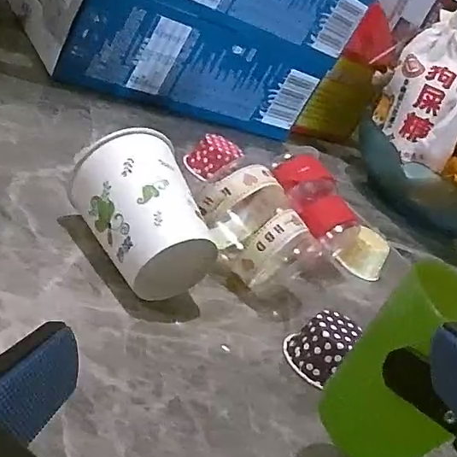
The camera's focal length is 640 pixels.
If I tell you to grab whichever is farther left in the image, which do you take, the white paper cup at (126, 186) or the green cup at (373, 425)?
Answer: the white paper cup
Always grabbing the leftmost remaining item in view, which of the white paper cup at (126, 186) or the green cup at (373, 425) gets picked second?
Answer: the green cup
